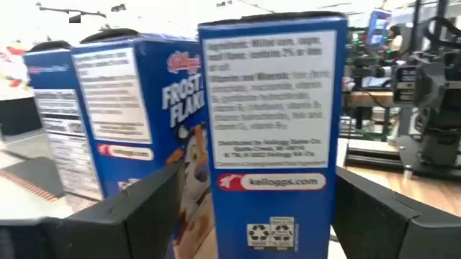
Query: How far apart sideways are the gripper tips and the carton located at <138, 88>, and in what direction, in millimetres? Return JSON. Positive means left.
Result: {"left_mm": 49}
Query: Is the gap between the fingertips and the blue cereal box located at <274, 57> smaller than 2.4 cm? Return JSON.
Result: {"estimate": false}
